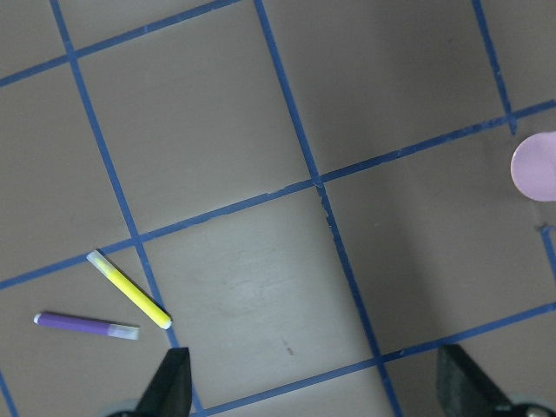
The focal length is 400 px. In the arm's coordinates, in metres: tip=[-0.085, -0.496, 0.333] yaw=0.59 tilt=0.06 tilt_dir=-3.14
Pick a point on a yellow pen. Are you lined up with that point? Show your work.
Yellow pen: at (157, 314)
Where the gripper would land: (304, 236)
Offset right in the image: about -0.185 m
Offset up in the image: about -0.096 m
Image right, in the arm's axes = (cos(yaw), sin(yaw)) = (cos(0.59), sin(0.59)) = (0.831, 0.556)
Image up, in the arm's axes = (-sin(yaw), cos(yaw)) = (-0.556, 0.831)
Move = offset right * image right + offset up * image up = -0.185 * (0.831, 0.556) + (-0.096) * (-0.556, 0.831) = (-0.100, -0.183) m
Target = tip + move = (-0.085, -0.496) + (-0.100, -0.183) = (-0.185, -0.679) m
Distance to move = sqrt((-0.100)^2 + (-0.183)^2) = 0.209 m
Lined up (within 0.02 m)? 0.209 >= 0.02, so no
